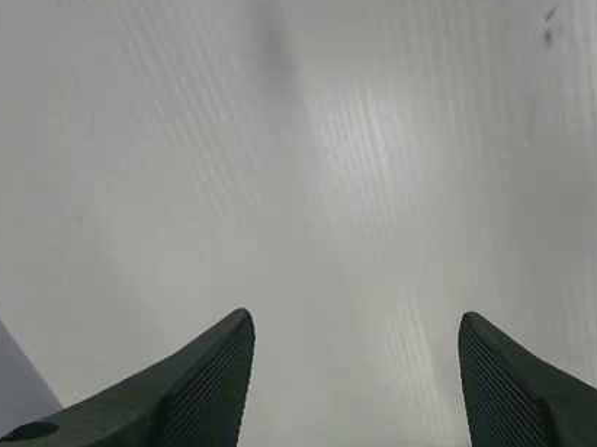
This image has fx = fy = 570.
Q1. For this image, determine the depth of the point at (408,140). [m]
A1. I'd estimate 0.234 m.

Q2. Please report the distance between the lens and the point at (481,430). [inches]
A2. Around 4.6 in.

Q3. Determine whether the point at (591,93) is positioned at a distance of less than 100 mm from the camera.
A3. No.

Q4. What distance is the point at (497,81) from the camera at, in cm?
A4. Approximately 21.6 cm.

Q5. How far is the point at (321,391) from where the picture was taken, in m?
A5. About 0.315 m from the camera.

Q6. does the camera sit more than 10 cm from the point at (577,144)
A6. Yes.

